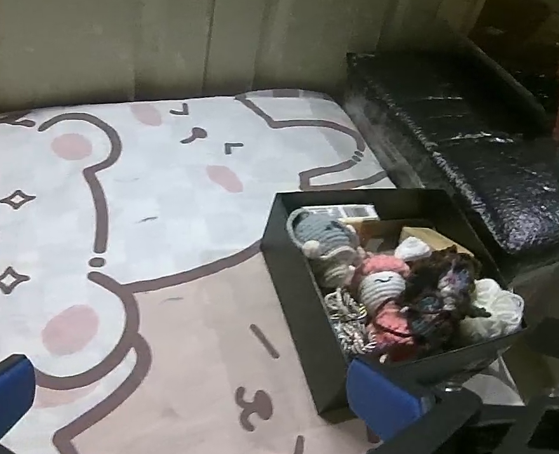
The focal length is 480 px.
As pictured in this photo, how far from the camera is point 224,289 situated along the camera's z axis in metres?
0.409

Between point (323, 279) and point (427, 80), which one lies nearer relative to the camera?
point (323, 279)

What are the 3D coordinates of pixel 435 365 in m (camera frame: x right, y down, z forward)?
(0.131, 0.111, 0.353)

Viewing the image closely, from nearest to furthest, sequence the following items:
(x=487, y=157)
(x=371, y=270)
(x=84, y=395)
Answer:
1. (x=84, y=395)
2. (x=371, y=270)
3. (x=487, y=157)

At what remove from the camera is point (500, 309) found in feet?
1.251

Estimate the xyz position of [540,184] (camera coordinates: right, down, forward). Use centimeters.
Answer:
(33.2, -4.9, 51.4)

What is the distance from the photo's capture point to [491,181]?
0.495m

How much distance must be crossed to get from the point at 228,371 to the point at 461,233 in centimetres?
27.7

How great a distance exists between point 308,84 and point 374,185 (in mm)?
200

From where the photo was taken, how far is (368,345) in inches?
14.49

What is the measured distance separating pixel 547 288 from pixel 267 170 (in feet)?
1.435

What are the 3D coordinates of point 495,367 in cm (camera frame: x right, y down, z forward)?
(23.0, 14.4, 43.1)

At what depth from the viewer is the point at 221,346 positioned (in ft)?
1.224

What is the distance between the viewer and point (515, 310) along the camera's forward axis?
0.379 metres

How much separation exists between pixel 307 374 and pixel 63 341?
203 mm

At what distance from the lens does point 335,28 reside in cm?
59.6

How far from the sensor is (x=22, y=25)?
43.7 centimetres

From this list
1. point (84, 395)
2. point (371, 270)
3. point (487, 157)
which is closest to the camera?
point (84, 395)

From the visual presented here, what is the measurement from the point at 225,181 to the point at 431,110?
26.6 centimetres

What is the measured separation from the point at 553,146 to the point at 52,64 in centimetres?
68.5

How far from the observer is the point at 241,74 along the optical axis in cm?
61.0

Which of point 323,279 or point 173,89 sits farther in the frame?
point 173,89

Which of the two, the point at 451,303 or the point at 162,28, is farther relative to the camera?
the point at 162,28
